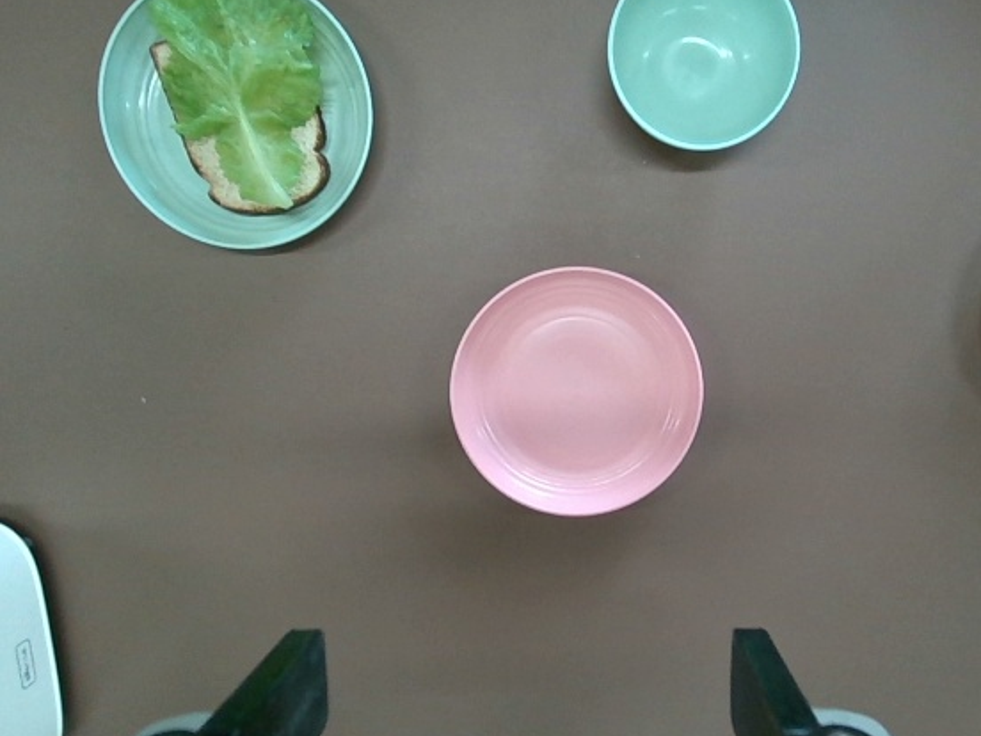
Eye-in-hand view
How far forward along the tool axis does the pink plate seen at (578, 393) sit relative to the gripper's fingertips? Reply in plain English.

Something like 40.2 centimetres.

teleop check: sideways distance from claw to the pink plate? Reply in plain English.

Maybe 1.3 centimetres right.

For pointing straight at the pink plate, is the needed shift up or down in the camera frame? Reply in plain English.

Up.

